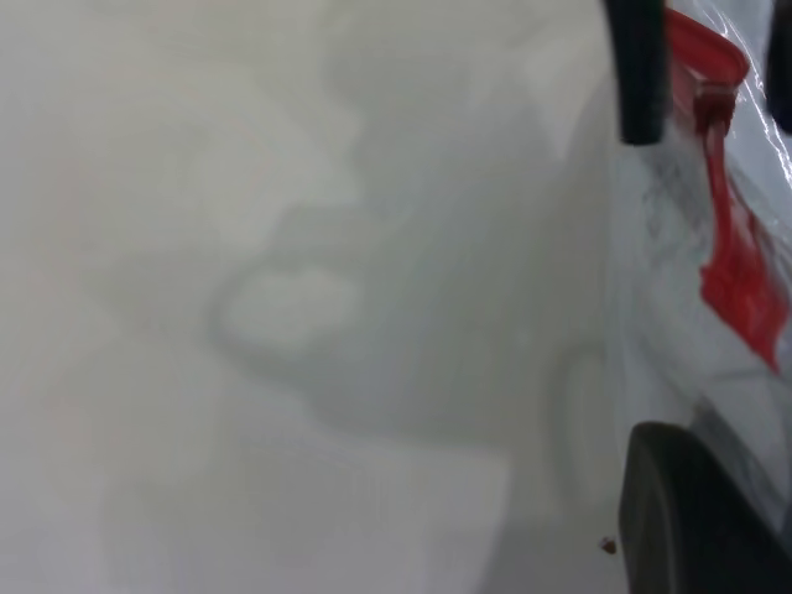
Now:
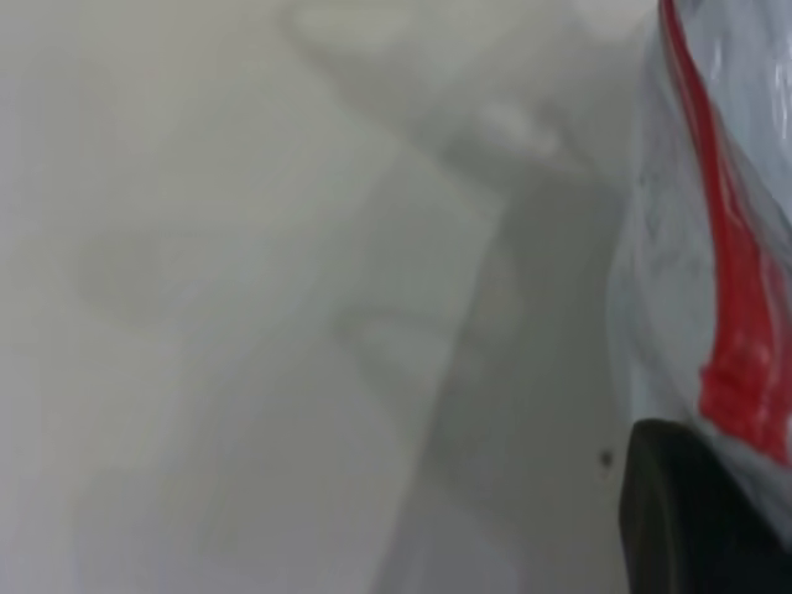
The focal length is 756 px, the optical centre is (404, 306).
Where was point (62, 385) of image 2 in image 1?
out of view
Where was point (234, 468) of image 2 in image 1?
out of view
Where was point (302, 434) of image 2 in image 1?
out of view
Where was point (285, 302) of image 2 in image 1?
[229, 472]
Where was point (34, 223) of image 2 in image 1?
out of view
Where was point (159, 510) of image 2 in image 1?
out of view
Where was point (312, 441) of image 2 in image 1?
out of view
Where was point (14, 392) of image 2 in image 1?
out of view
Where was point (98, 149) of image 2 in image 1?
out of view
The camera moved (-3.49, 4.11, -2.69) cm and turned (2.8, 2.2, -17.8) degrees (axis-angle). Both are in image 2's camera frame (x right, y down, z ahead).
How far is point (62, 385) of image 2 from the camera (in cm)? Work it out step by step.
Match in image 1: out of view, so can't triangulate
Depth by eye ≈ 21.2 cm
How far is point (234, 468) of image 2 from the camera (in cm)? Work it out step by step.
Match in image 1: out of view, so can't triangulate
Depth by eye ≈ 20.9 cm
